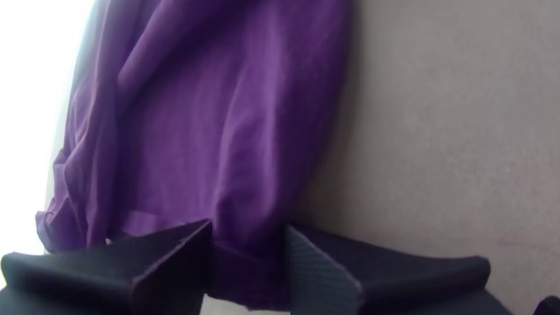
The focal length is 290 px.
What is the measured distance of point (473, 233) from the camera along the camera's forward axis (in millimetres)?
82

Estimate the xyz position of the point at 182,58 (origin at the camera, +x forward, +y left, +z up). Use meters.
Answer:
(0.170, 0.062, 0.065)

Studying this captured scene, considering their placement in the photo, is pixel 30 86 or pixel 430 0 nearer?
pixel 430 0

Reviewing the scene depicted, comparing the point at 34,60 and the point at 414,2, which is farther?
the point at 34,60

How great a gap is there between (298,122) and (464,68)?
2.81 inches

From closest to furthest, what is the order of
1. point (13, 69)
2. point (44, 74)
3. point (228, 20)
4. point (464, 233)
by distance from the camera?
point (464, 233) → point (228, 20) → point (13, 69) → point (44, 74)

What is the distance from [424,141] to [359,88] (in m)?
0.034

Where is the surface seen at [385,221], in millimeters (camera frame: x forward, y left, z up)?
(100, -40, -24)

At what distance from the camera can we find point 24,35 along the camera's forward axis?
347mm

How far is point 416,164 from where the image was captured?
9.7 cm

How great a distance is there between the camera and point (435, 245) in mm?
89

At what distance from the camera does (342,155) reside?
11.2 cm

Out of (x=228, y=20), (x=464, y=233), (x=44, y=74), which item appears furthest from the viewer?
(x=44, y=74)

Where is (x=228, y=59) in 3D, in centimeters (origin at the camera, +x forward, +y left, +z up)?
(14.8, 2.7, 5.4)

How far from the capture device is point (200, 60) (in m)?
0.161

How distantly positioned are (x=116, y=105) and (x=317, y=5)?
172 mm

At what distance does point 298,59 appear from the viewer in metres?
0.115

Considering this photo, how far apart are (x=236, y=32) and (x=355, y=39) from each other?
0.069 meters

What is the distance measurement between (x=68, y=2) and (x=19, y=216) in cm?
46.9

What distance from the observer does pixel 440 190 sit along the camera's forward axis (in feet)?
0.299

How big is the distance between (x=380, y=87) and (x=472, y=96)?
38mm

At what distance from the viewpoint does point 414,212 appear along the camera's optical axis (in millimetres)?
95

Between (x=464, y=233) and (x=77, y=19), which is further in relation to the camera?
(x=77, y=19)
